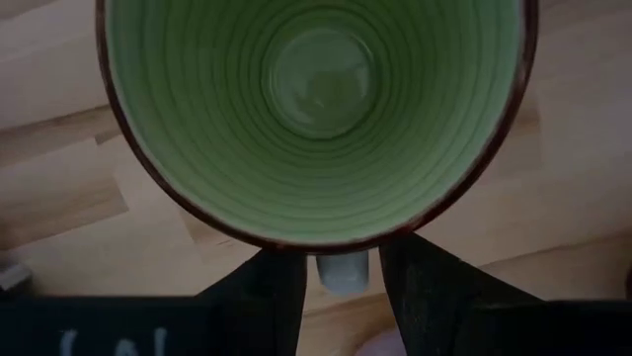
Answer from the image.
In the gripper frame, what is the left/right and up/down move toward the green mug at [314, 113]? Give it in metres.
left by 0.012 / up by 0.036

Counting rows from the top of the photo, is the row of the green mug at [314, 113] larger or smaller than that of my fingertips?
smaller

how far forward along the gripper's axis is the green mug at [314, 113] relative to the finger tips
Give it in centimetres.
4.2

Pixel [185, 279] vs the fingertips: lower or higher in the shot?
lower

